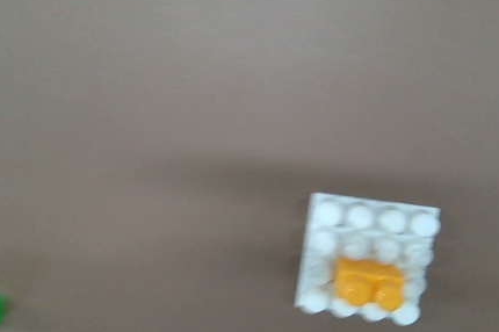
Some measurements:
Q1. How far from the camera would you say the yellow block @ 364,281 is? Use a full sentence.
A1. Looking through the camera, the yellow block @ 364,281 is about 43.2 centimetres away.

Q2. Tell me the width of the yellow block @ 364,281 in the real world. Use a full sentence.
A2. Side to side, the width of the yellow block @ 364,281 is about 6.4 centimetres.

